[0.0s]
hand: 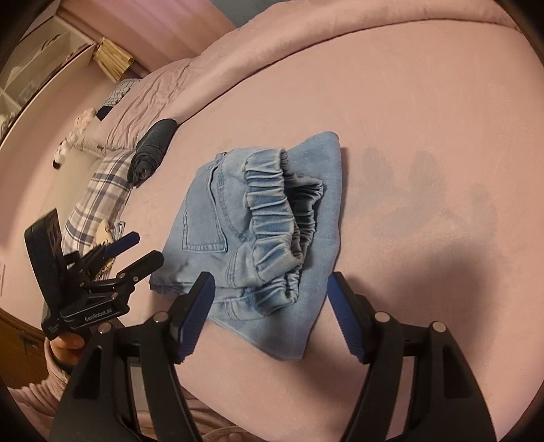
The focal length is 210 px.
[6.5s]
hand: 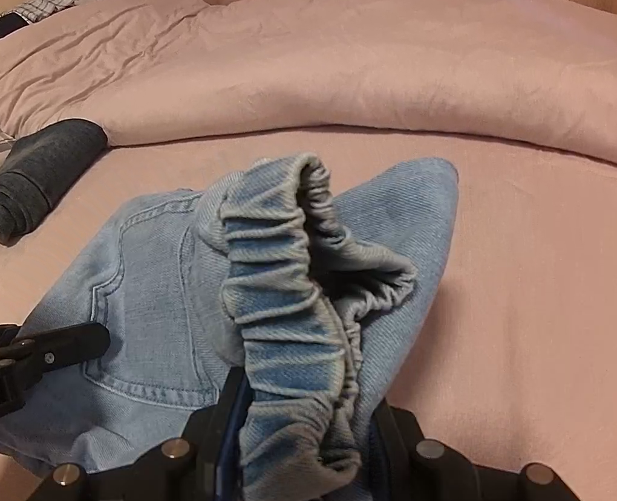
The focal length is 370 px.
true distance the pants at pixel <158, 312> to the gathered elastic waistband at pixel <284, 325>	8.0 centimeters
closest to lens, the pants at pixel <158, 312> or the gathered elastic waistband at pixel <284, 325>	The gathered elastic waistband
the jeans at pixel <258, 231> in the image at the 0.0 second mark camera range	13.8 centimeters
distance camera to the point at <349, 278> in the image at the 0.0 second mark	13.4 centimeters
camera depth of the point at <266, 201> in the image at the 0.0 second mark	13.4 centimeters
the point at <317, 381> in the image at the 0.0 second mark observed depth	11.4 centimeters
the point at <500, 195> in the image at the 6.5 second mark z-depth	26.6 centimeters
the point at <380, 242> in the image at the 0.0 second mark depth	13.2 centimeters
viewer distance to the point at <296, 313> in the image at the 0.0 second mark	13.1 centimeters
